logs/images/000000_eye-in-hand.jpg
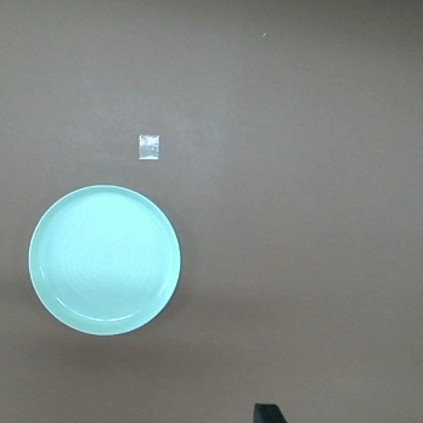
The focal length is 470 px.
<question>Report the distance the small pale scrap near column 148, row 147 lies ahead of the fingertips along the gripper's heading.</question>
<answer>42.9 cm</answer>
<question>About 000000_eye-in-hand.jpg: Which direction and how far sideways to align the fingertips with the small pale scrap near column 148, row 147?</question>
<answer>right: 1.3 cm</answer>
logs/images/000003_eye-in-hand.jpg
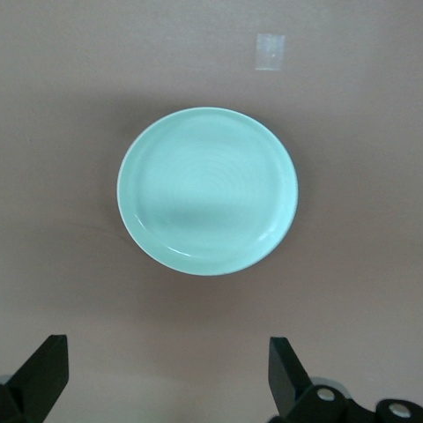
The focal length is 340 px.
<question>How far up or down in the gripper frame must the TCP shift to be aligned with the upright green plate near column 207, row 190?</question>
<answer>up: 7.0 cm</answer>
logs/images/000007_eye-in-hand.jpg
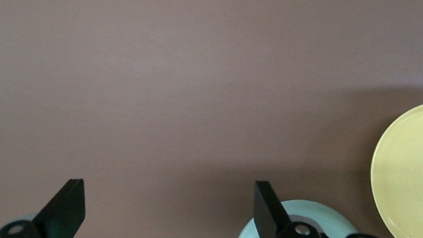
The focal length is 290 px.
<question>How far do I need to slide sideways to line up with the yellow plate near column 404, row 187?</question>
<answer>right: 29.5 cm</answer>
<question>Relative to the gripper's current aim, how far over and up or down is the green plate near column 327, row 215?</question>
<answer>right: 18.7 cm, down: 13.0 cm</answer>
